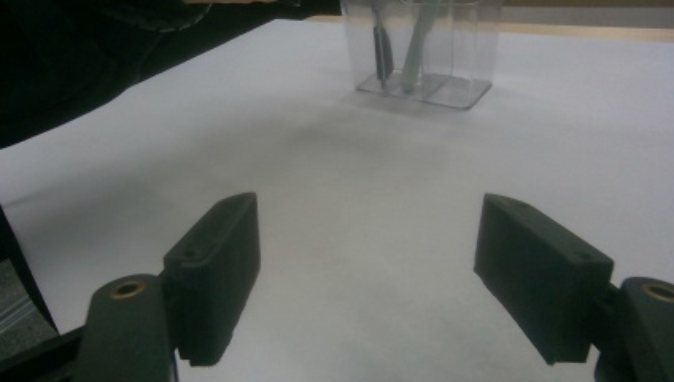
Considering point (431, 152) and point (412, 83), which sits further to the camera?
point (412, 83)

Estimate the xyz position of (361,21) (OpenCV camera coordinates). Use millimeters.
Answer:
(23, -153, 311)

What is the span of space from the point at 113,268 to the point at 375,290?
0.179 meters

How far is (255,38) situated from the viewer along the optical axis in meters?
0.575

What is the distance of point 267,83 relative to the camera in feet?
1.397

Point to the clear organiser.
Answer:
(422, 54)

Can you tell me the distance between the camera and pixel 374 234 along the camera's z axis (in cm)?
21.3

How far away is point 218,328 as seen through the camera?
2.71 inches

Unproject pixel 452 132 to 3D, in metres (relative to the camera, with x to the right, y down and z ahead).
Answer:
(0.093, -0.047, 0.279)

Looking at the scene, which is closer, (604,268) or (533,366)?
(604,268)

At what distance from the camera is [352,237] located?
0.705ft

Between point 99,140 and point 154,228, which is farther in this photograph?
point 99,140

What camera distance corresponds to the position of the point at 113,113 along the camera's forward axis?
44.0 centimetres

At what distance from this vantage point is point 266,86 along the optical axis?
421mm

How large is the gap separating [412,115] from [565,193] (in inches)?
5.59

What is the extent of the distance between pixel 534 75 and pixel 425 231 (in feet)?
0.727

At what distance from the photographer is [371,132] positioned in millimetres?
301

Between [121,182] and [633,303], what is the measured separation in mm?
356
